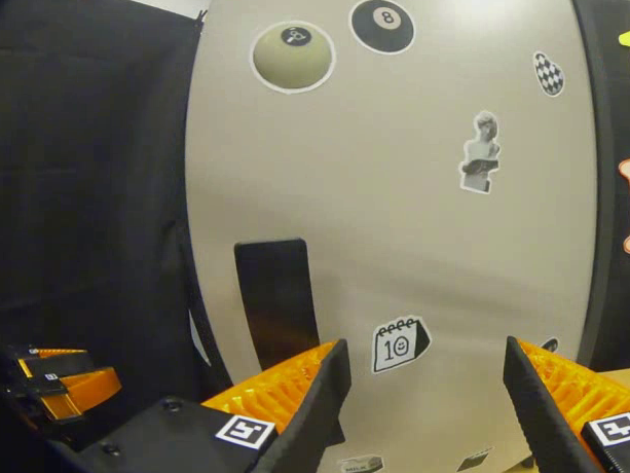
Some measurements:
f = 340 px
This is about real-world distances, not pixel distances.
Compute the norm of the vector from the spot at pixel (x=599, y=353) to the spot at pixel (x=520, y=372).

84.0 centimeters

I need to know which of the spot at pixel (x=628, y=77) and the spot at pixel (x=284, y=439) is farther from the camera.

The spot at pixel (x=628, y=77)

How far back from the spot at pixel (x=559, y=410) is the spot at pixel (x=599, y=353) along the optical axis?

50.0 centimeters

The spot at pixel (x=288, y=426): more than 14 centimeters from the lens or not? (Y/N)

N

Next, the distance between the spot at pixel (x=288, y=426) and the spot at pixel (x=284, y=439).

0.9 centimeters

camera to the spot at pixel (x=592, y=400) distance pls

6.5 centimeters

